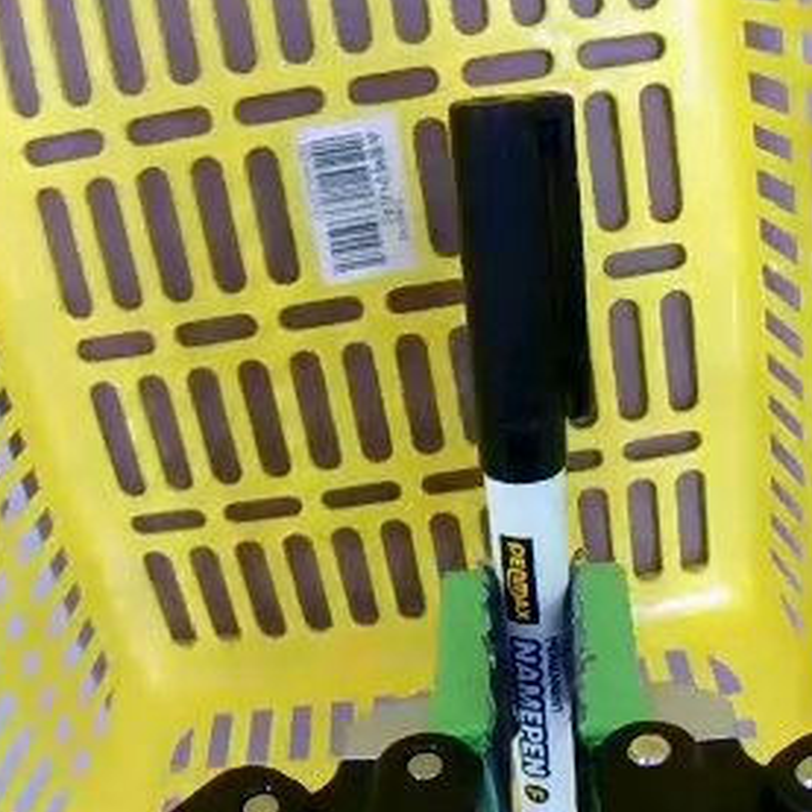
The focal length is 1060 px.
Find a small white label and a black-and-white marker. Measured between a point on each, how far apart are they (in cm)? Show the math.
Small white label: pixel (356, 200), depth ≈ 25.5 cm
Black-and-white marker: pixel (523, 356), depth ≈ 13.0 cm
Difference across the image ≈ 4.6 cm
Depth difference = 25.5 − 13.0 = 12.5 cm
Straight-line distance = √(difference across the image² + depth difference²) = √(4.6² + 12.5²) = 13.3 cm
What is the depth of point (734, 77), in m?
0.247
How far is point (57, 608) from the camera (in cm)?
26.2
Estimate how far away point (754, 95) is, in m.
0.239
